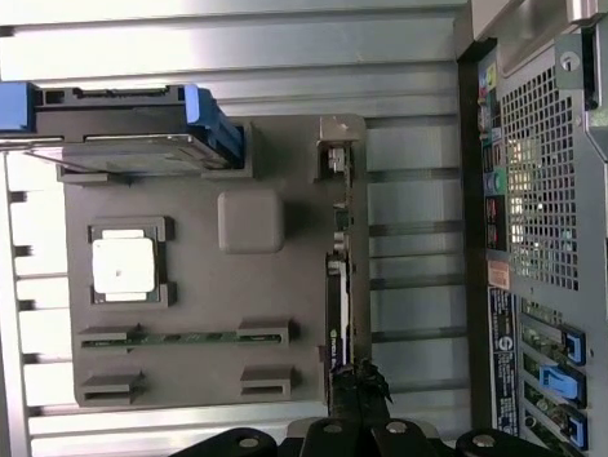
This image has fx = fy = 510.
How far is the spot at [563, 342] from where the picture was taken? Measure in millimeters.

247 millimeters

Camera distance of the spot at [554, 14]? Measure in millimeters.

236 millimeters

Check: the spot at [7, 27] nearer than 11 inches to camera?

no

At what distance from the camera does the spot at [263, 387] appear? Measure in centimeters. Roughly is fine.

36 centimeters

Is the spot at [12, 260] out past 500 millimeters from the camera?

no

